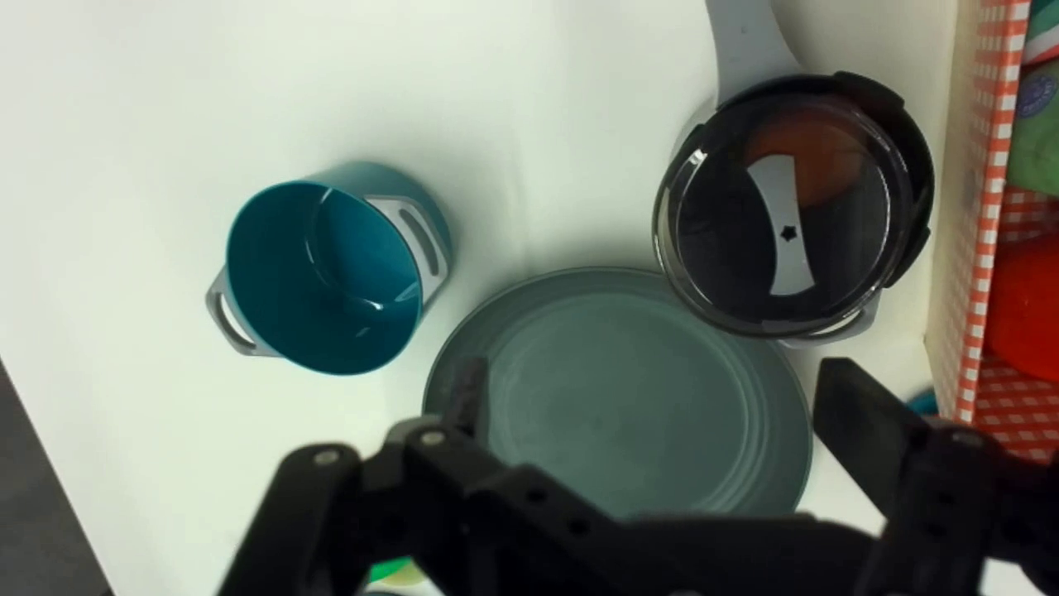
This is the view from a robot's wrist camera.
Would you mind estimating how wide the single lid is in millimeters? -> ~112 mm
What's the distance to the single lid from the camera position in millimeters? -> ~267 mm
